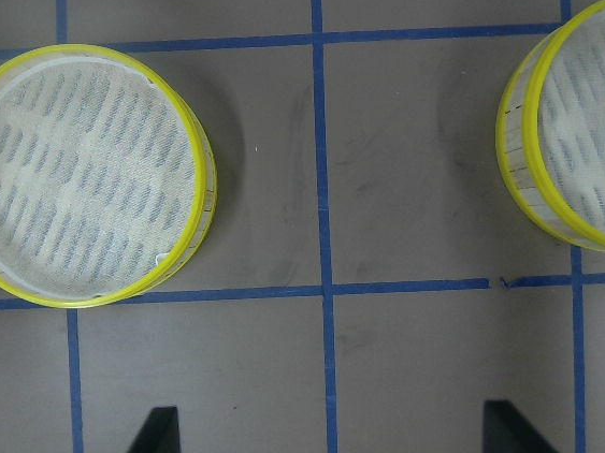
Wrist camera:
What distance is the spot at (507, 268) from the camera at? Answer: 47.3 centimeters
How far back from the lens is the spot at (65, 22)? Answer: 46.1 centimeters
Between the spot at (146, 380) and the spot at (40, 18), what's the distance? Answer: 35.6 centimeters
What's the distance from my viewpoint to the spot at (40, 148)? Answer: 43.8 centimeters
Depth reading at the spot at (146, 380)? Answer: 47.0 centimeters
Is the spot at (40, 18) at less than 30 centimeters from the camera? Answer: no
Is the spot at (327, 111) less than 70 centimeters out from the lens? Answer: yes
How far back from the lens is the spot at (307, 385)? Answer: 47.2 centimeters
